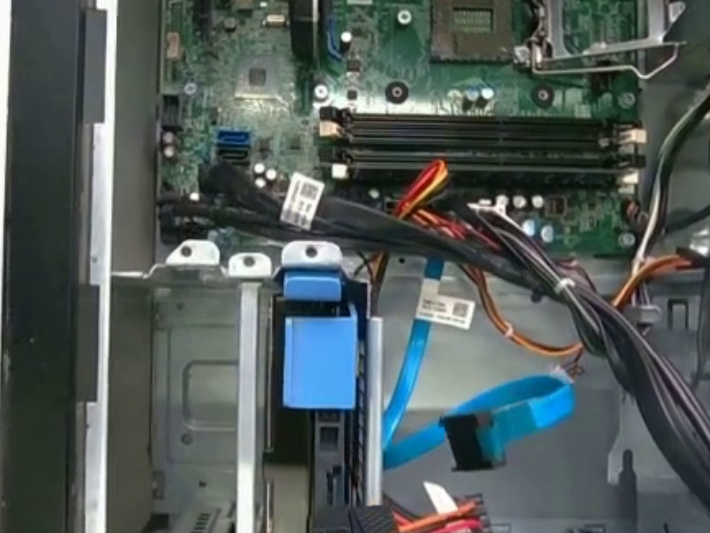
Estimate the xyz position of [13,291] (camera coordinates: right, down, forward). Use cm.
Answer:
(-9.0, 0.6, 16.5)

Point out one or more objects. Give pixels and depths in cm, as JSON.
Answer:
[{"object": "slot walls", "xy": [199, 379], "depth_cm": 33.5}]

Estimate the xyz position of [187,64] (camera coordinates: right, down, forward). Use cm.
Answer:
(-8.5, -10.3, 32.9)

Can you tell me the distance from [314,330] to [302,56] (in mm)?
170

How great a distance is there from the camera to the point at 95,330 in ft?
0.566

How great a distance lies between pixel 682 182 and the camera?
13.94 inches

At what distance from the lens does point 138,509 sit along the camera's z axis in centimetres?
29.4

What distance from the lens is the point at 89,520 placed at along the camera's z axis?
170 mm

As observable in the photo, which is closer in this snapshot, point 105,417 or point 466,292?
point 105,417

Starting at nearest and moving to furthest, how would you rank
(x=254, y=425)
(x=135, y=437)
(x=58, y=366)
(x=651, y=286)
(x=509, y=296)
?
(x=58, y=366) < (x=254, y=425) < (x=135, y=437) < (x=651, y=286) < (x=509, y=296)

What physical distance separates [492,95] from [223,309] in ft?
0.579

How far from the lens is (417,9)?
1.117 feet

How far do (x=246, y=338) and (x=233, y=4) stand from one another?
0.206 metres

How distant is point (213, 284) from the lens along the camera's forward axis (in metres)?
0.246

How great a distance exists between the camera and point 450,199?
0.294 metres

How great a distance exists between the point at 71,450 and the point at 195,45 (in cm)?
23.1

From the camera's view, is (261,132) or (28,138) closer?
(28,138)

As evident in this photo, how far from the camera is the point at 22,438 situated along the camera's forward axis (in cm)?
16.3
